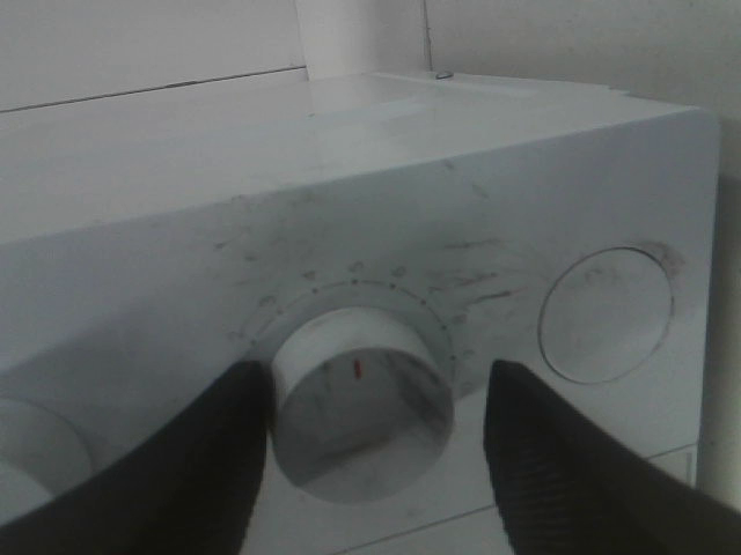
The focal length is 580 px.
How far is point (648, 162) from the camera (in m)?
0.129
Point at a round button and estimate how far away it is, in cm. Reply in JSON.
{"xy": [604, 312], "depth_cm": 13.8}
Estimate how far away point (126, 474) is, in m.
0.077
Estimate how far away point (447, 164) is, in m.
0.119
